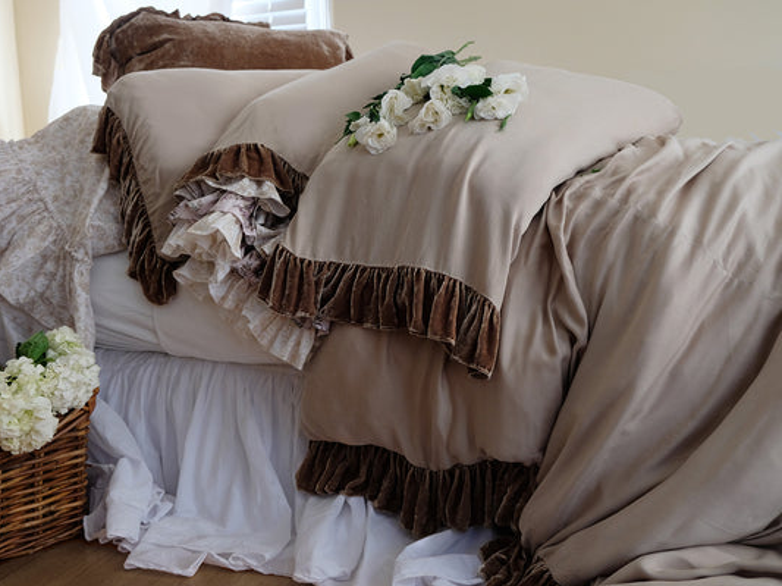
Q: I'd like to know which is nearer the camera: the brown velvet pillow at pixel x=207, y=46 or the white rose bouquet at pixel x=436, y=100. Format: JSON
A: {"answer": "white rose bouquet"}
